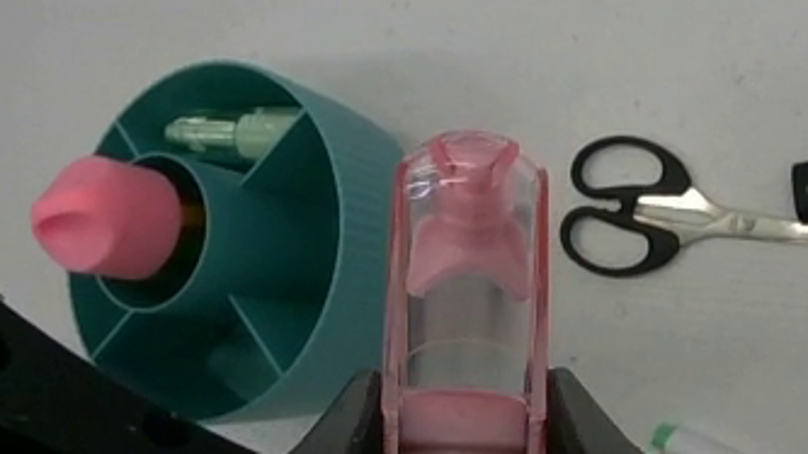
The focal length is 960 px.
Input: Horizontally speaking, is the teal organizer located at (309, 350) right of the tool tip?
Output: No
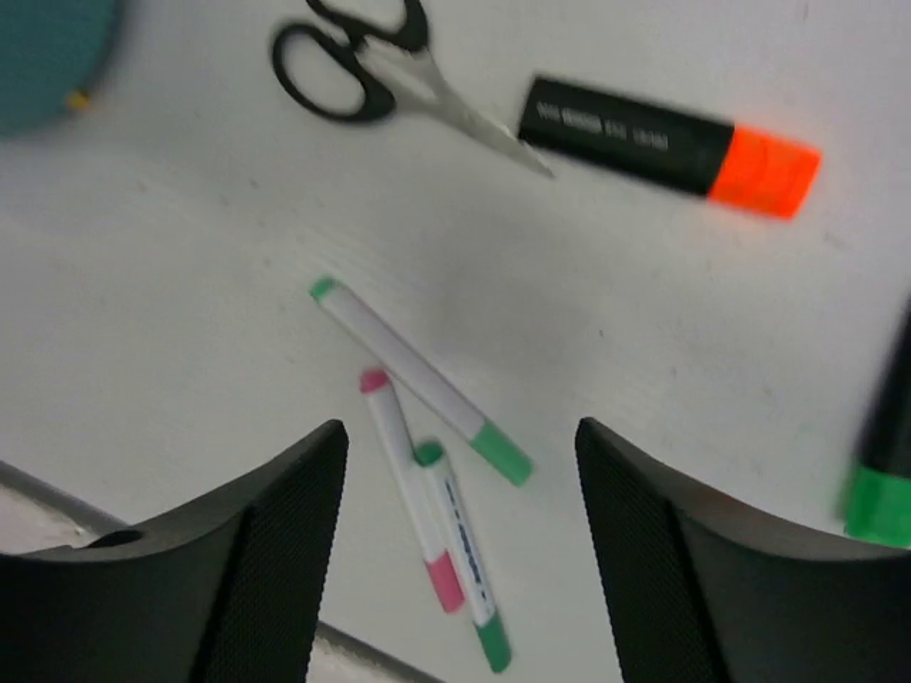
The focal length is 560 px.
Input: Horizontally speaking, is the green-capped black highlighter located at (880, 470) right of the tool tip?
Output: Yes
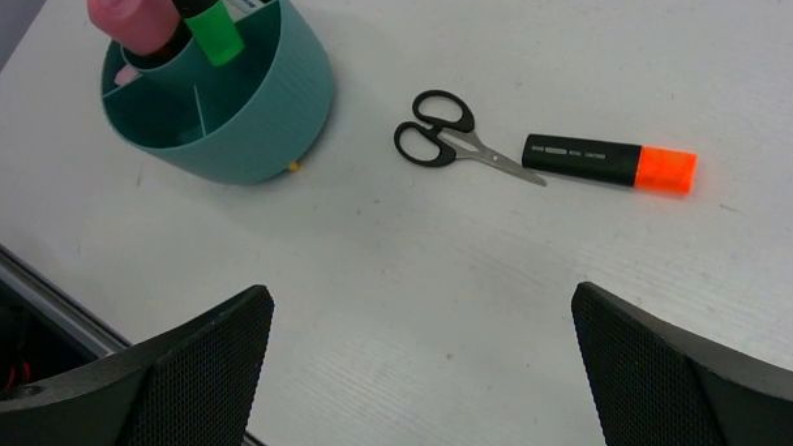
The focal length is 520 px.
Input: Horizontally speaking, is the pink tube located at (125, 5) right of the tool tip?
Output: No
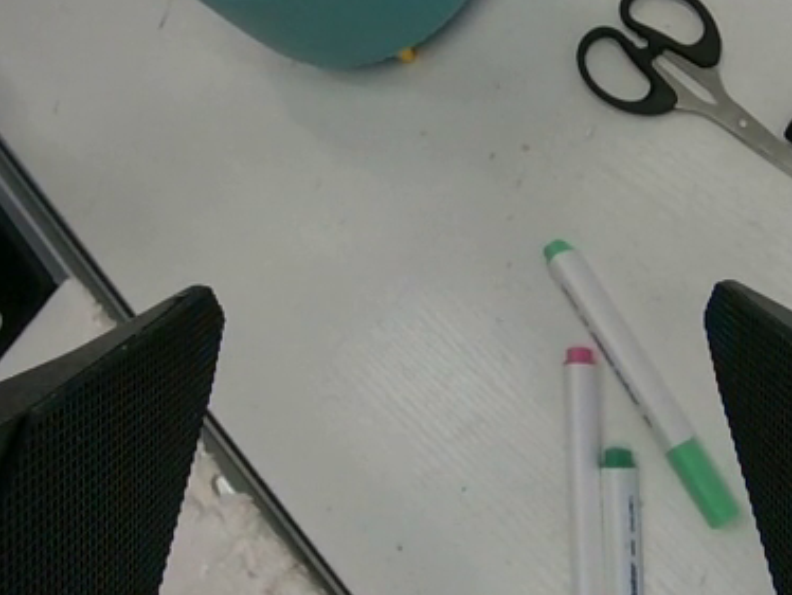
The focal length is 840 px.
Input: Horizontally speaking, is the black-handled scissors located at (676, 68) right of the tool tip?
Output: Yes
